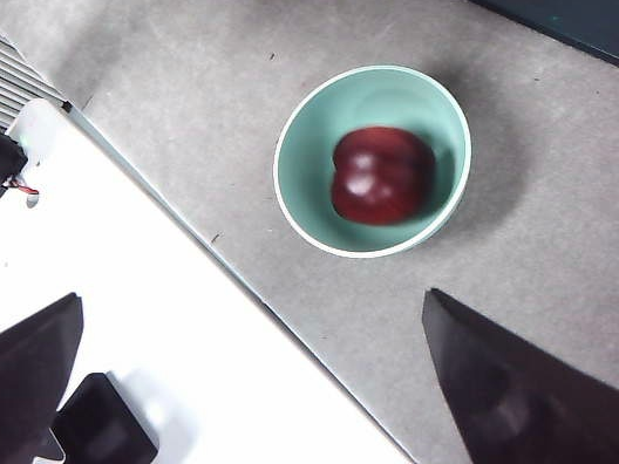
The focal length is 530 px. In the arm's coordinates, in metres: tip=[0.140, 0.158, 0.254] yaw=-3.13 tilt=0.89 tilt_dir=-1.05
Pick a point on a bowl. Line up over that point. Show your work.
Bowl: pixel (385, 90)
Going straight down, the gripper lands at: (456, 361)
Offset right in the image ≈ -0.016 m
Offset up in the image ≈ 0.165 m
Image right, in the arm's axes = (cos(yaw), sin(yaw)) = (cos(-3.13), sin(-3.13)) = (-1.000, -0.012)
Image up, in the arm's axes = (-sin(yaw), cos(yaw)) = (0.012, -1.000)
Move = offset right * image right + offset up * image up = -0.016 * (-1.000, -0.012) + 0.165 * (0.012, -1.000) = (0.018, -0.165) m
New position = tip + move = (0.140, 0.158) + (0.018, -0.165) = (0.158, -0.007) m
Distance to move = sqrt(0.018^2 + (-0.165)^2) = 0.166 m
Lined up before the move (within 0.02 m)? 0.166 >= 0.02, so no
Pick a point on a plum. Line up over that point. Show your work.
Plum: pixel (381, 176)
Going straight down, the gripper lands at: (456, 361)
Offset right in the image ≈ -0.018 m
Offset up in the image ≈ 0.100 m
Image right, in the arm's axes = (cos(yaw), sin(yaw)) = (cos(-3.13), sin(-3.13)) = (-1.000, -0.012)
Image up, in the arm's axes = (-sin(yaw), cos(yaw)) = (0.012, -1.000)
Move = offset right * image right + offset up * image up = -0.018 * (-1.000, -0.012) + 0.100 * (0.012, -1.000) = (0.019, -0.100) m
New position = tip + move = (0.140, 0.158) + (0.019, -0.100) = (0.159, 0.058) m
Distance to move = sqrt(0.019^2 + (-0.100)^2) = 0.102 m
Lined up before the move (within 0.02 m)? 0.102 >= 0.02, so no
